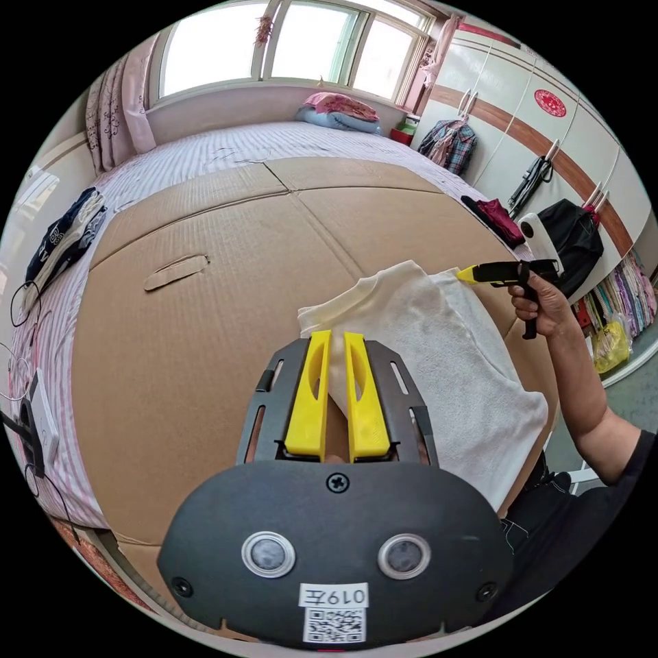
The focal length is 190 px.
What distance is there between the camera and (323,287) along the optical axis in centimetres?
27.4

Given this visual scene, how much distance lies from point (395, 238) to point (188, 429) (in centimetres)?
47.2

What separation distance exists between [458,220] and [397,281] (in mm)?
558

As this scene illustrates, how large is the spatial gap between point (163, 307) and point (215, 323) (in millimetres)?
98

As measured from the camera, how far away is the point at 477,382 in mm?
229

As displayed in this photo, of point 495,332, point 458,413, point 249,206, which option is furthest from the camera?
point 249,206

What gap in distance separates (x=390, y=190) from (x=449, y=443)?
670 mm

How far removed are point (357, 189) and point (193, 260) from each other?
0.461 metres

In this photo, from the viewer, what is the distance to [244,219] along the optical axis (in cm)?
32.1

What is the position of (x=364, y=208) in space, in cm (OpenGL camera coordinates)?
(7.8, 30.0, -40.6)

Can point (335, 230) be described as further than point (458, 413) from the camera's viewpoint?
Yes

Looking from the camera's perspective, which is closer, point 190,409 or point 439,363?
point 190,409

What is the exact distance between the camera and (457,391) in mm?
218

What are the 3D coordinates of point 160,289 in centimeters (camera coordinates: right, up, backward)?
(-26.6, 6.9, -22.7)

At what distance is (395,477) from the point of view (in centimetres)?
4.8

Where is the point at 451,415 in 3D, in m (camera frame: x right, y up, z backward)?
(0.149, -0.101, -0.202)

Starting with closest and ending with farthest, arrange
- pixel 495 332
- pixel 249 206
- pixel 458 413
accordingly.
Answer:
1. pixel 458 413
2. pixel 495 332
3. pixel 249 206

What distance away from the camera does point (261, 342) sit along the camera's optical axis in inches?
8.75

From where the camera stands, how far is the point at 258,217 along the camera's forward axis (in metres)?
0.328

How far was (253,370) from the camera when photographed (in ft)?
0.677

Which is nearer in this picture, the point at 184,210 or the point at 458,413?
the point at 458,413

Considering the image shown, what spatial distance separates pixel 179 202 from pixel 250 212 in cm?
23.9

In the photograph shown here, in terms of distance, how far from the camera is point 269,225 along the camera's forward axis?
32.1 cm
